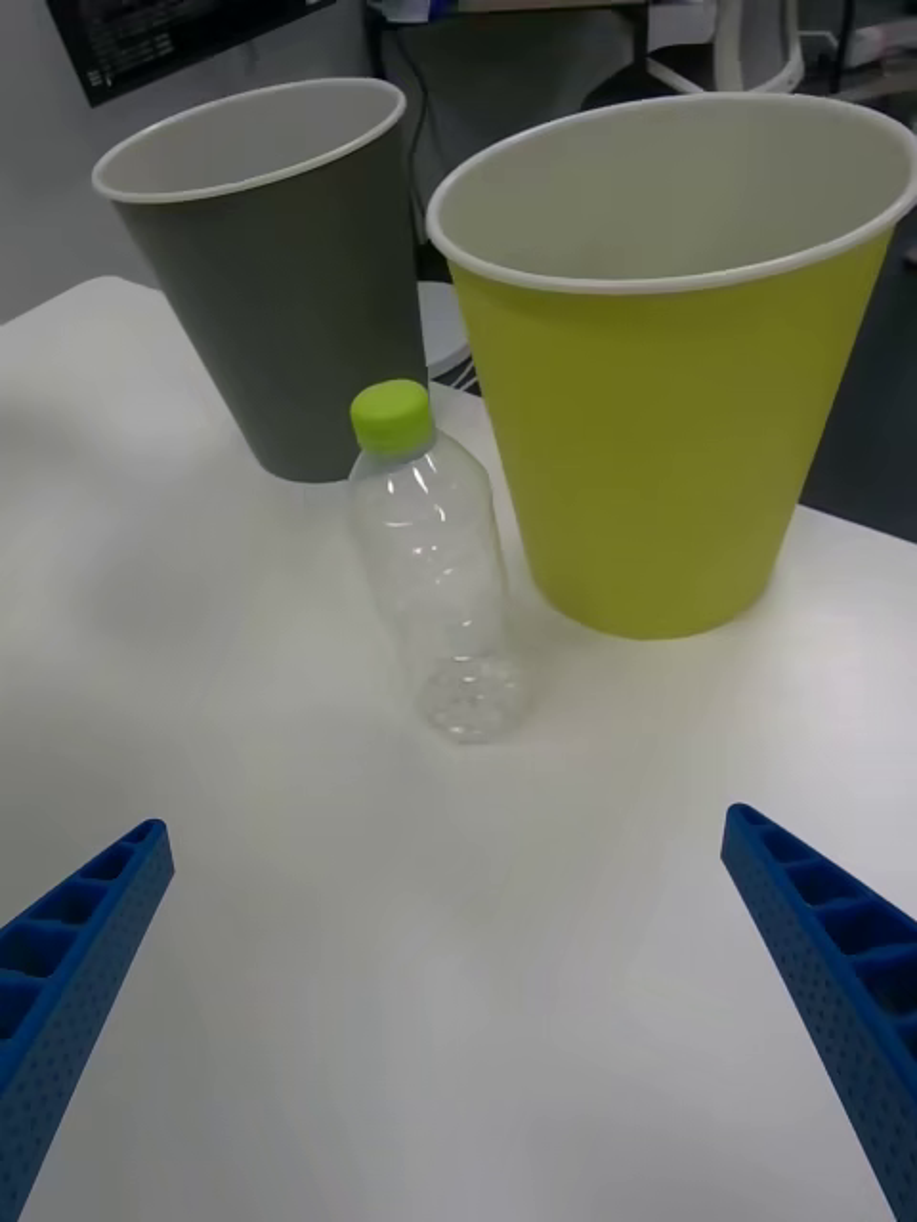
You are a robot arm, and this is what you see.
I'm curious how wide the lime-green cap is. Round it. Tell me briefly.
roughly 1 in
How wide should I open the fingers to get around the bottle? Round it. Tell me briefly.
2 in wide.
Give the 3D distance separating the lime-green cap located at <383, 417> and the bottle located at <425, 527>. Round it. Tell me briefly.
I'd say 2 in.
what depth is the lime-green cap at
Round it. Tell me briefly.
About 11 in.
